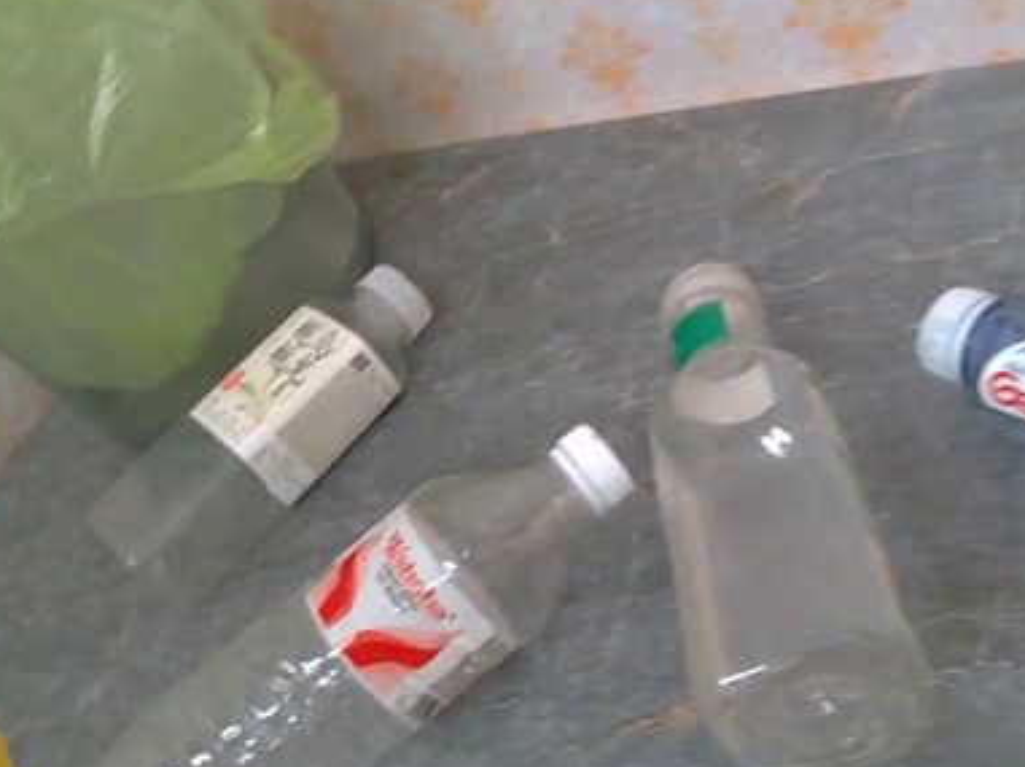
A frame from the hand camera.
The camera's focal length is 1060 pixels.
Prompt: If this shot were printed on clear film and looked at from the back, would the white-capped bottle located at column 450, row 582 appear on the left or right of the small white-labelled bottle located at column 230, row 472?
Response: left

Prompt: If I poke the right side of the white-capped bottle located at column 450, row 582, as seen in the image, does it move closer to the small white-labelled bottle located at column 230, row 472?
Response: yes

